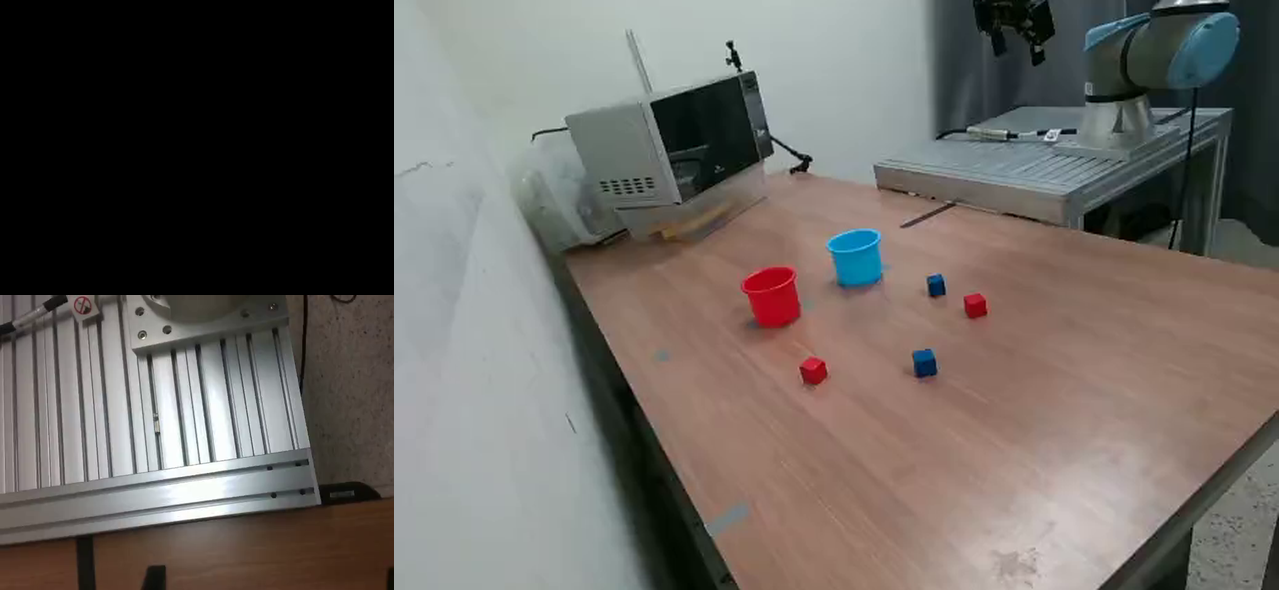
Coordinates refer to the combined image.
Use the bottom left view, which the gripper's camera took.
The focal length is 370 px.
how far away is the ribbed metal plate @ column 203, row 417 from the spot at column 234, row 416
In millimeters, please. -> 35 millimeters
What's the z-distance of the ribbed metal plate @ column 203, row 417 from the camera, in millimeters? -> 425 millimeters
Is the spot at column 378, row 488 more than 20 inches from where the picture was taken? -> yes
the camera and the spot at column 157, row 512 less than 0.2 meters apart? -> no
